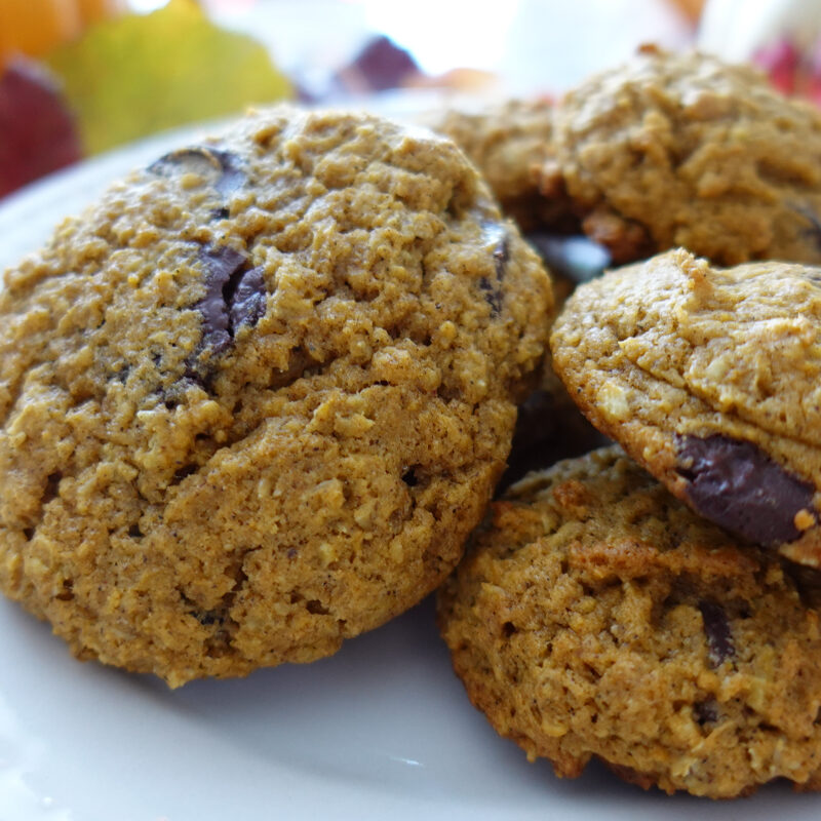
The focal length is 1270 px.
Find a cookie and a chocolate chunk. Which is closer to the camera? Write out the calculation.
Cookie: pixel (508, 153), depth: about 21.4 cm
Chocolate chunk: pixel (742, 489), depth: about 15.0 cm
Comparison: 15.0 < 21.4
Answer: chocolate chunk
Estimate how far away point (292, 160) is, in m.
0.18
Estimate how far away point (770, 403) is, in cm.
15.1
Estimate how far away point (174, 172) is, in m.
0.18
